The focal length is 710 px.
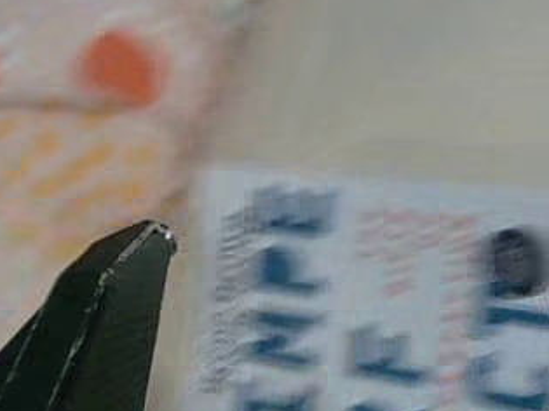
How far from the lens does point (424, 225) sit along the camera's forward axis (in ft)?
1.141

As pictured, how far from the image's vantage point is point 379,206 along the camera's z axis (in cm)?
35.7

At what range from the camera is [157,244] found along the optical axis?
0.106 m

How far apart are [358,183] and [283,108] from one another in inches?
6.54

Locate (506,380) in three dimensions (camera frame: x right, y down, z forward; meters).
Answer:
(0.111, 0.084, 0.336)

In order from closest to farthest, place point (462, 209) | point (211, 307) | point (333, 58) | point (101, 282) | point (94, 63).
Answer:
point (101, 282), point (462, 209), point (211, 307), point (94, 63), point (333, 58)

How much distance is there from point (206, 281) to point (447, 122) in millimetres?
192

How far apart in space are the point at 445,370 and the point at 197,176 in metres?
0.224

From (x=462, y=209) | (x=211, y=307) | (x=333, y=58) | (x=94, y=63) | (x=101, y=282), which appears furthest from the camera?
(x=333, y=58)

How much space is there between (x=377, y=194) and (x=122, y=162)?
0.540 ft

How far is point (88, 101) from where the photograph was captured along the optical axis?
17.07 inches

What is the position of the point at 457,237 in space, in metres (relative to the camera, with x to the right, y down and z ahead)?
(0.089, 0.016, 0.341)

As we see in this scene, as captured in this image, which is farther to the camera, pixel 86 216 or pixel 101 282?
pixel 86 216

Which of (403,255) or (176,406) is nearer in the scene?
(403,255)

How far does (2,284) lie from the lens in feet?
1.279

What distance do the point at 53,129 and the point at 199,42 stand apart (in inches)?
5.09

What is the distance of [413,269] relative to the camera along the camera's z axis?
35.2 centimetres

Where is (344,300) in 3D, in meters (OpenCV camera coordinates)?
(0.036, 0.049, 0.367)

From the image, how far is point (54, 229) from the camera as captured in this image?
407 millimetres

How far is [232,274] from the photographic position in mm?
392

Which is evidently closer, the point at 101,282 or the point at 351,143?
the point at 101,282

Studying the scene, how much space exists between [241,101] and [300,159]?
3.10 inches

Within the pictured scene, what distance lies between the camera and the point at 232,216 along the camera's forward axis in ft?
1.277
